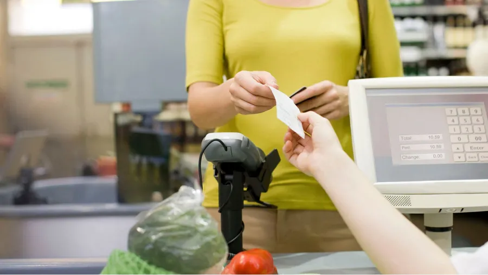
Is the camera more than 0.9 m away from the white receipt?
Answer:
yes
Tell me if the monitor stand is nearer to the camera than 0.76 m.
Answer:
no
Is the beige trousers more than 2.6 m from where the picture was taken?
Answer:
no
